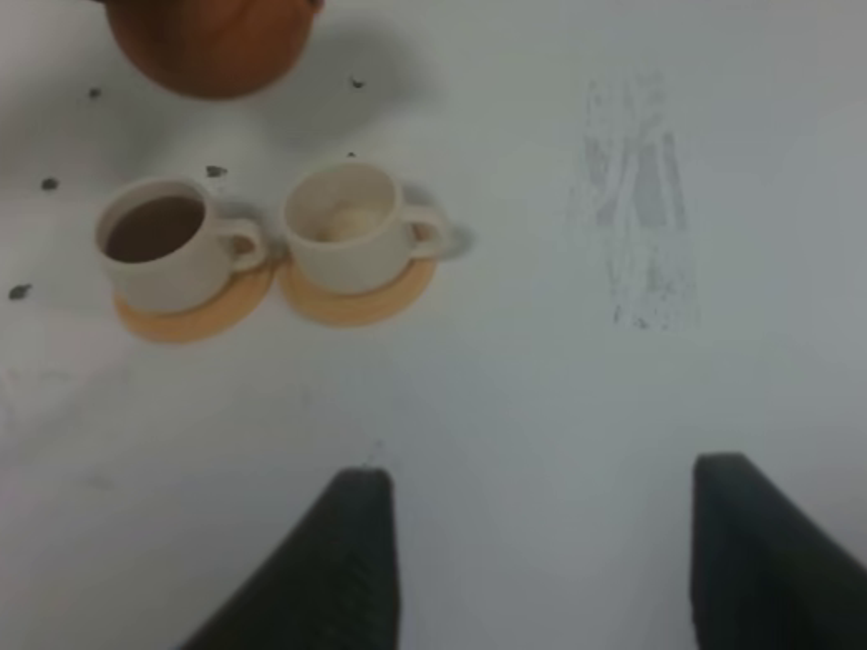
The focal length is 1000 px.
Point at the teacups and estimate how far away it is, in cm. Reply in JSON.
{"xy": [159, 244], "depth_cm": 32.4}
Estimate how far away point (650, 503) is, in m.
0.261
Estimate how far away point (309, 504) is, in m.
0.271
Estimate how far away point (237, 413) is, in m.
0.294
